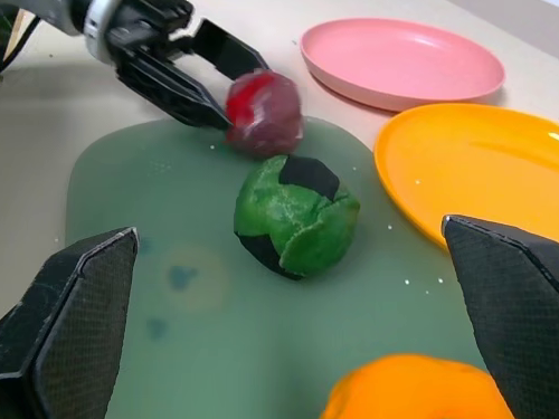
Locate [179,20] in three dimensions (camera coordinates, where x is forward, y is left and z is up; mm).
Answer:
(307, 71, 134)

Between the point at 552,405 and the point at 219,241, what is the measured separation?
0.196m

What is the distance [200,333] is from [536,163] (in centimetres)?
27.9

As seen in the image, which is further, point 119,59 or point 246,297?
point 119,59

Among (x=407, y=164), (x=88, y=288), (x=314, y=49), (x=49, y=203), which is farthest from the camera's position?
(x=314, y=49)

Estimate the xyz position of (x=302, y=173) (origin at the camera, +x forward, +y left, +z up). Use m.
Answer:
(0.213, -0.011, 0.017)

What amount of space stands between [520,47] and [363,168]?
36.8cm

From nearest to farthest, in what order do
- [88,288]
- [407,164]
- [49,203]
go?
1. [88,288]
2. [49,203]
3. [407,164]

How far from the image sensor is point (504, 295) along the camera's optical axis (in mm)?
81

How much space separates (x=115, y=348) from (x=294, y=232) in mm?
126

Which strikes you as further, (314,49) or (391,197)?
(314,49)

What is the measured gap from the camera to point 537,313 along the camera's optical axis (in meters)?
0.073

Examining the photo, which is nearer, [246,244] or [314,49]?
[246,244]

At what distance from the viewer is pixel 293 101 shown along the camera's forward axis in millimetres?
289

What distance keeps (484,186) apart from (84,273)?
29.9 centimetres

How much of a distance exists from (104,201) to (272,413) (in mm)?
160

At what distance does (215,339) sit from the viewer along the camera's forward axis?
8.03 inches

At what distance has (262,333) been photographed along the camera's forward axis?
20.9cm

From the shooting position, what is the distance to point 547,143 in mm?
350

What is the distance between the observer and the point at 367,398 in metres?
0.137

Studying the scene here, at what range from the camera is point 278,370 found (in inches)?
7.69

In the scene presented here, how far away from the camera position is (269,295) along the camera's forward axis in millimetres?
226

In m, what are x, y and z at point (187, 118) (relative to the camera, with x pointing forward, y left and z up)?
(0.290, 0.061, 0.060)
